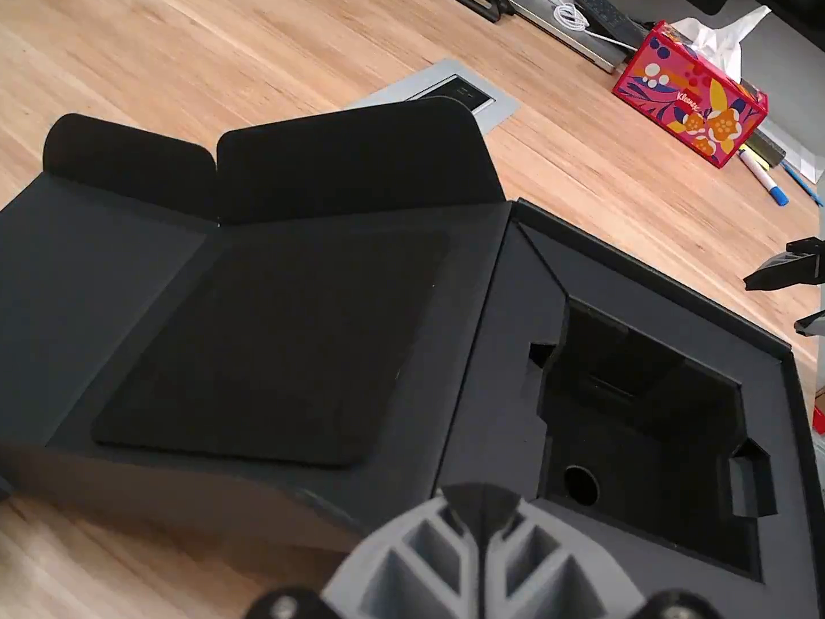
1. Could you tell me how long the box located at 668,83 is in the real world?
about 22.4 centimetres
